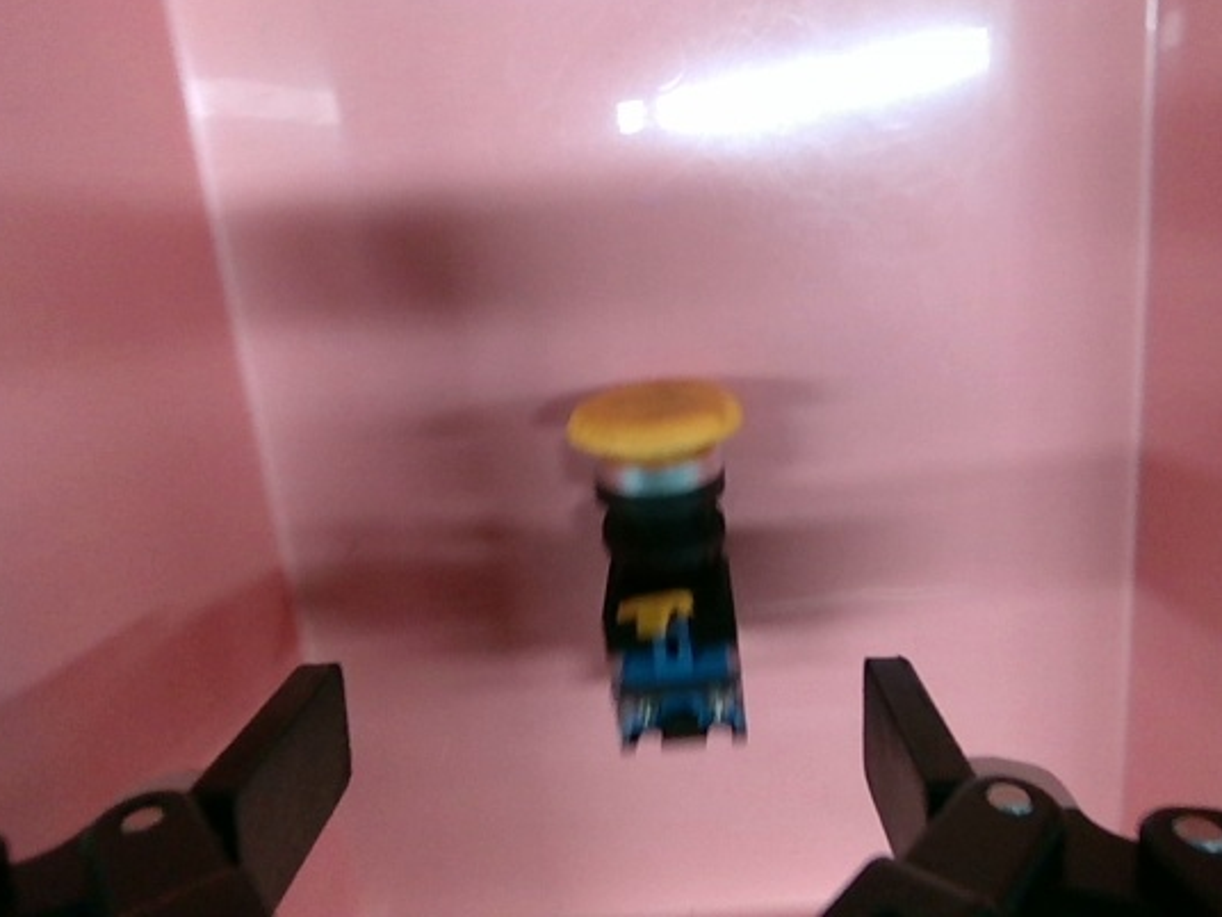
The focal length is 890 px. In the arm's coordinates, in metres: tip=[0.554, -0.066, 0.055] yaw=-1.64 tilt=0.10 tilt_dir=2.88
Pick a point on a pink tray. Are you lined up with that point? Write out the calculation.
Pink tray: at (137, 393)
Going straight down, the gripper lands at: (613, 659)
Offset right in the image ≈ -0.095 m
Offset up in the image ≈ 0.053 m
Image right, in the arm's axes = (cos(yaw), sin(yaw)) = (cos(-1.64), sin(-1.64)) = (-0.069, -0.998)
Image up, in the arm's axes = (-sin(yaw), cos(yaw)) = (0.998, -0.069)
Move = offset right × image right + offset up × image up = -0.095 × (-0.069, -0.998) + 0.053 × (0.998, -0.069) = (0.059, 0.091) m
Target = tip + move = (0.554, -0.066) + (0.059, 0.091) = (0.613, 0.025) m
Distance to move = √(0.059² + 0.091²) = 0.108 m
Lined up (within 0.02 m)? 0.108 ≥ 0.02, so no
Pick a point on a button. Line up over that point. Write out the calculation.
Button: at (657, 564)
Going straight down, the gripper lands at: (613, 659)
Offset right in the image ≈ 0.009 m
Offset up in the image ≈ 0.016 m
Image right, in the arm's axes = (cos(yaw), sin(yaw)) = (cos(-1.64), sin(-1.64)) = (-0.069, -0.998)
Image up, in the arm's axes = (-sin(yaw), cos(yaw)) = (0.998, -0.069)
Move = offset right × image right + offset up × image up = 0.009 × (-0.069, -0.998) + 0.016 × (0.998, -0.069) = (0.015, -0.010) m
Target = tip + move = (0.554, -0.066) + (0.015, -0.010) = (0.569, -0.076) m
Distance to move = √(0.015² + (-0.010)²) = 0.018 m
Lined up before moving (within 0.02 m)? 0.018 < 0.02, so yes
